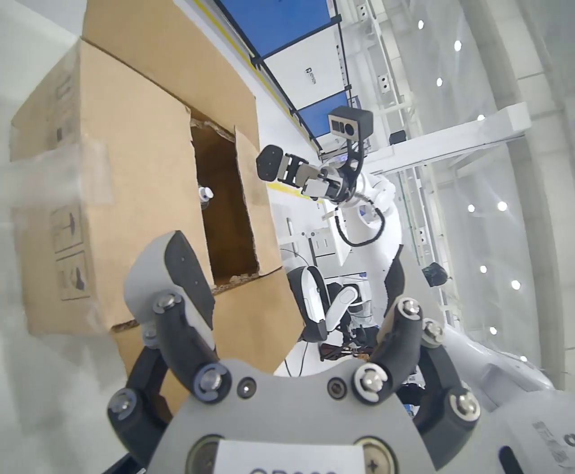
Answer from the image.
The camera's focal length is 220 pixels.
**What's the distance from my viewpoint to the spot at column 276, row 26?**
Approximately 2.208 m.

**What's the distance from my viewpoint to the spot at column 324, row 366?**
Approximately 2.739 m.

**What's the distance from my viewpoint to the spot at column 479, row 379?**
Approximately 0.421 m.

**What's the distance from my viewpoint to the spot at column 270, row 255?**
Approximately 0.378 m.

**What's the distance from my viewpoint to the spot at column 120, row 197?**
Approximately 0.169 m.

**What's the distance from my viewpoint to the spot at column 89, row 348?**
Approximately 0.245 m.

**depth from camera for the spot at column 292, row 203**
Approximately 2.965 m.

